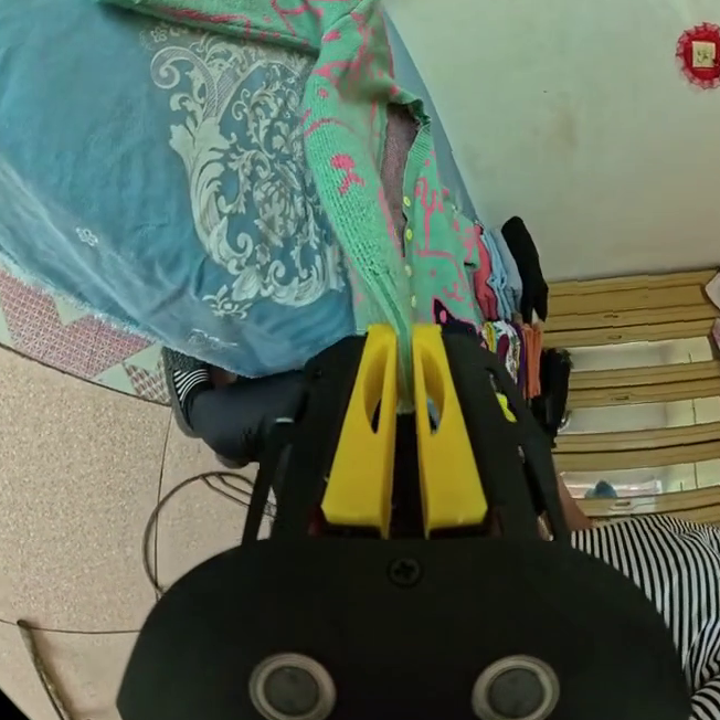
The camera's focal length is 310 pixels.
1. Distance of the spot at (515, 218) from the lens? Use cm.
121.8
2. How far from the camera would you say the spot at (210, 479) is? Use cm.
85.7
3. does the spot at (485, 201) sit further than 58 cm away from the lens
Yes.
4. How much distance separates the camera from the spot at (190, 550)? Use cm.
77.8
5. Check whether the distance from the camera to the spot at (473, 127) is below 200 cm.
Yes.
